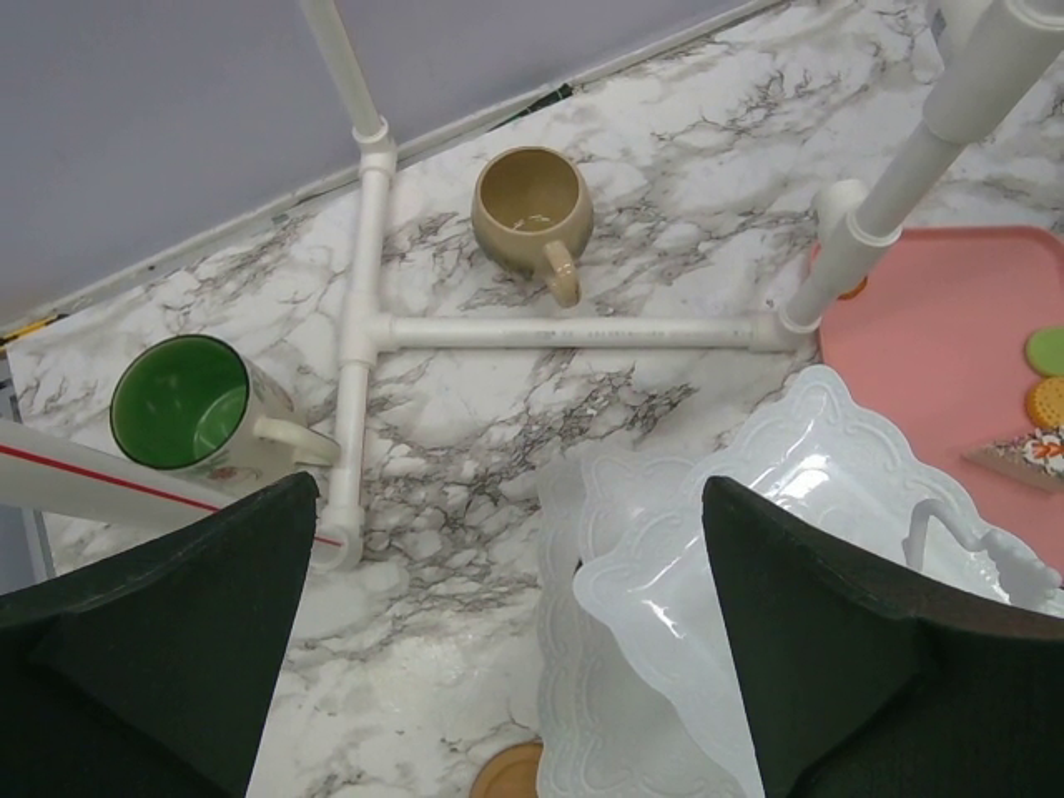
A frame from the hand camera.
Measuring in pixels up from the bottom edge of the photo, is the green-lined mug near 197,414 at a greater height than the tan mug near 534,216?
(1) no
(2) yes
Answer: (1)
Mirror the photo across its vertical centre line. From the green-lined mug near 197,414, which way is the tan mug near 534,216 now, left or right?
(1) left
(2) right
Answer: (1)
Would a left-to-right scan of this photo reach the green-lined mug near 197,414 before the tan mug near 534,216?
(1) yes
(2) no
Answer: (1)
